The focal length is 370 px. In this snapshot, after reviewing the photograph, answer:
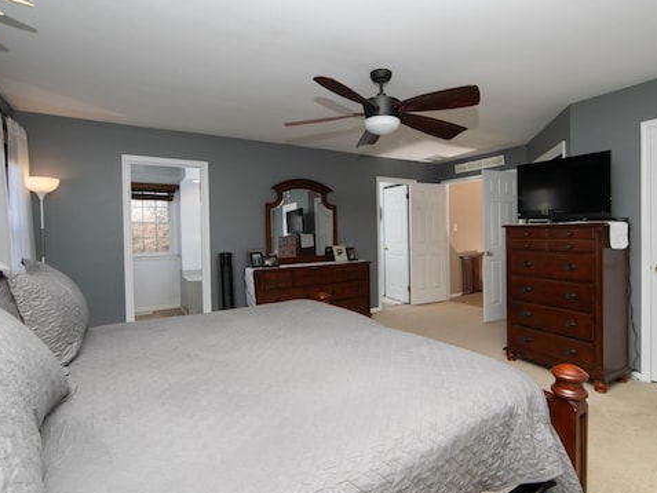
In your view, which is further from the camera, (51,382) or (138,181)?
(138,181)

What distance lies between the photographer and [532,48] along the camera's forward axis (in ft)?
7.28

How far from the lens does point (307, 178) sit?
5.04 m

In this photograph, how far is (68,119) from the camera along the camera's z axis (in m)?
3.85

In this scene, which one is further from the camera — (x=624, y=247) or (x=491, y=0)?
(x=624, y=247)

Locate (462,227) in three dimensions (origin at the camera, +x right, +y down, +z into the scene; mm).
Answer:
(2448, -343, 6625)

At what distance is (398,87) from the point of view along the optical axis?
113 inches

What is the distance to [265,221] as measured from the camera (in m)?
4.79

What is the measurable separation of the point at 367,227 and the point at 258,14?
3.80 metres

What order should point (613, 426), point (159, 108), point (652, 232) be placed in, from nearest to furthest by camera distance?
point (613, 426)
point (652, 232)
point (159, 108)

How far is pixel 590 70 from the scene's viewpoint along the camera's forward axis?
2523mm

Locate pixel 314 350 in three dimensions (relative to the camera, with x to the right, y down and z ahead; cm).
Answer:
(-5, 43, 159)

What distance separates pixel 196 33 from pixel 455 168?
4524 mm

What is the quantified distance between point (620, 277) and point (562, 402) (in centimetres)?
210

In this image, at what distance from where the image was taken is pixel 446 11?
1.86 meters

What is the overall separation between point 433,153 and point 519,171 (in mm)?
1970

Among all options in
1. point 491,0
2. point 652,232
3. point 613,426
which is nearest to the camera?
point 491,0

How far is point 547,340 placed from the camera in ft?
9.98

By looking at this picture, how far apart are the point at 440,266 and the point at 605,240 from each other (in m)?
3.46

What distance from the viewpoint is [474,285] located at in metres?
6.73

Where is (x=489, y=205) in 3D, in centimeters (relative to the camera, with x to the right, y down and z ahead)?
(212, -53, 472)

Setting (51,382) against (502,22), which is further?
(502,22)

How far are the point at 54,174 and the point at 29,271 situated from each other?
8.32 feet
